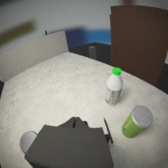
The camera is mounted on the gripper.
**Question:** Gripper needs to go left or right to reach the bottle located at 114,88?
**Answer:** Right, judging by the image.

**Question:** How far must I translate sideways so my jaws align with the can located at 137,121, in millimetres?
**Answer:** About 153 millimetres to the right, I think.

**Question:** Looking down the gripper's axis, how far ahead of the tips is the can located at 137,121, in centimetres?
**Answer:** Close to 2.0 centimetres.

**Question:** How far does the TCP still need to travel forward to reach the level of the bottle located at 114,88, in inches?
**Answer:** About 5.5 inches, forward only.

